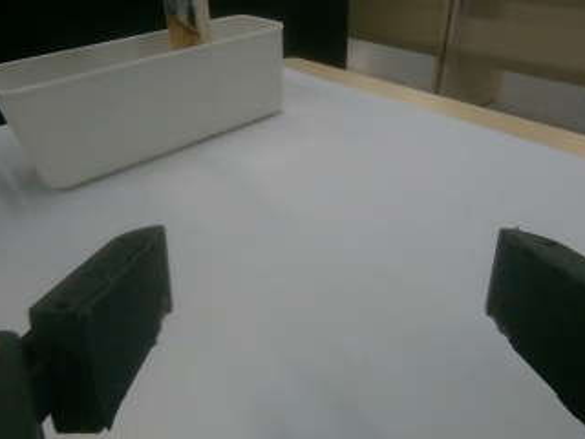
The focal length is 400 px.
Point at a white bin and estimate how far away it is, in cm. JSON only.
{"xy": [110, 103], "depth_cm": 34.2}
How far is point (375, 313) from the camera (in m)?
0.232
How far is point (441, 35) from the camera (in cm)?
166.3
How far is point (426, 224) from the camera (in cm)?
29.3
